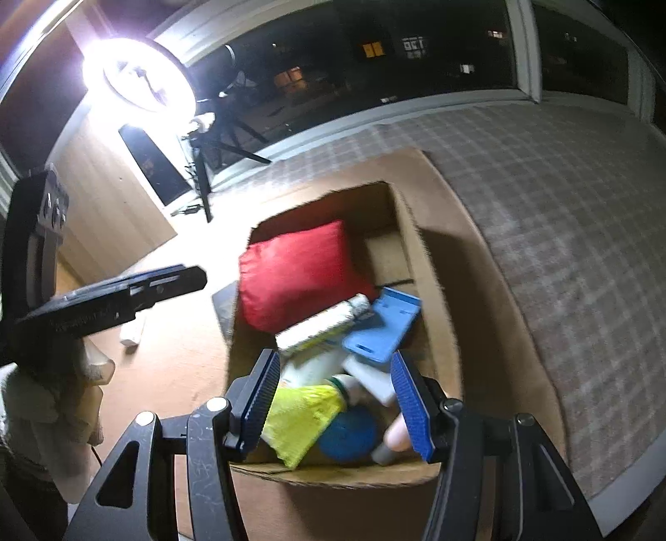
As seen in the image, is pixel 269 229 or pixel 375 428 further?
pixel 269 229

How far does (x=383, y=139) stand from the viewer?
424mm

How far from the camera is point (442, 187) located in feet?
0.995

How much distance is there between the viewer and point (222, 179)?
0.560m

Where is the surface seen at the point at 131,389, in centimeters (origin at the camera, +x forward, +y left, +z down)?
(32.1, 35.4, 17.7)

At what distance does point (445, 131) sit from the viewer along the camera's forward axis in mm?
382

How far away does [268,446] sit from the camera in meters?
0.199

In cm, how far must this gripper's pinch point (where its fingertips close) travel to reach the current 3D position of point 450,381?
8.2

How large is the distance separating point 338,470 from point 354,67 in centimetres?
65.6

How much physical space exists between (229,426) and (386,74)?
63.4 cm

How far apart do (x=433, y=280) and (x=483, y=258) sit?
4.07 inches

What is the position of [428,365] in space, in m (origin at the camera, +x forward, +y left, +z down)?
(0.197, -0.079, 0.064)

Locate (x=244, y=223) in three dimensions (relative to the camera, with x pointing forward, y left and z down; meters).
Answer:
(0.417, 0.154, -0.112)

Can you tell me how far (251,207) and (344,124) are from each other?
0.922 ft

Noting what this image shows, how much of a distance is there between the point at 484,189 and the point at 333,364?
291 mm

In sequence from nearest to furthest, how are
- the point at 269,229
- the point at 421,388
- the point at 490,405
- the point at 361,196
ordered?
the point at 421,388
the point at 490,405
the point at 361,196
the point at 269,229

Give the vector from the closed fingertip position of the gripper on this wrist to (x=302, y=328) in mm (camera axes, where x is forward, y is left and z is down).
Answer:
(80, 26, -3)

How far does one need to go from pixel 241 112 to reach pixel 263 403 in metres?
0.603

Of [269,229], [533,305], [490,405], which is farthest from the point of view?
[269,229]

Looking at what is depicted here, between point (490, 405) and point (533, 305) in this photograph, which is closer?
point (490, 405)

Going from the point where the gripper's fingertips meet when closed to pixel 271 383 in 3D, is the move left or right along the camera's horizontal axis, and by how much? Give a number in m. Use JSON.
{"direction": "left", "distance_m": 0.027}

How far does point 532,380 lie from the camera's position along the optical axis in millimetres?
158

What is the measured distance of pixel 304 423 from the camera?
159 millimetres

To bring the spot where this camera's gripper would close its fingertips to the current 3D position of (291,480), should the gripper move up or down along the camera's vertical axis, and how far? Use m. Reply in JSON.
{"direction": "down", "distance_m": 0.087}

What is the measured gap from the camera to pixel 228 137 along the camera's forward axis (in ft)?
1.582

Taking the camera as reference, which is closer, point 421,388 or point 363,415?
point 421,388

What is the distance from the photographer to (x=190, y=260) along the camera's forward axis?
43.0cm
